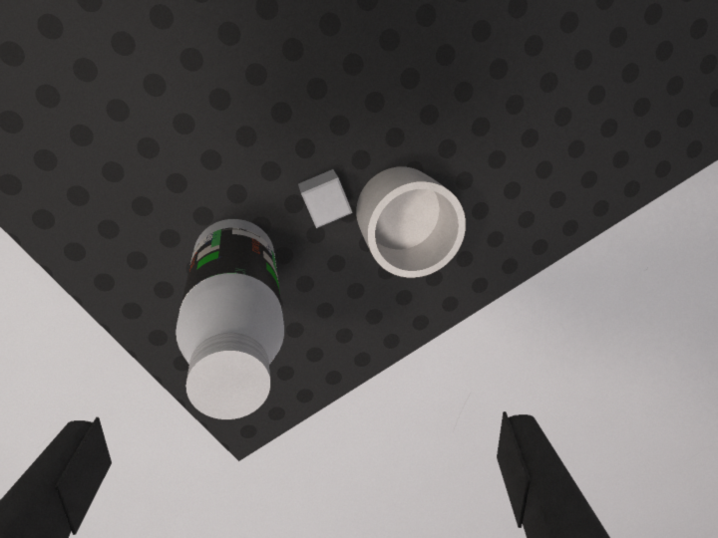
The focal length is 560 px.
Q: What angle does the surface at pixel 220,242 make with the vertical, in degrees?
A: Around 0 degrees
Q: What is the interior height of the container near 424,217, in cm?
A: Around 3 cm
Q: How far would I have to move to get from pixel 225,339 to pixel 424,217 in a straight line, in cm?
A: Around 16 cm
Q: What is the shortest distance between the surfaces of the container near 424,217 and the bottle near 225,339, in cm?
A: Around 5 cm
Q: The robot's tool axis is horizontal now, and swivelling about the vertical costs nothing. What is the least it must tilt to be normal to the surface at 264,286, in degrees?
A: Around 0 degrees
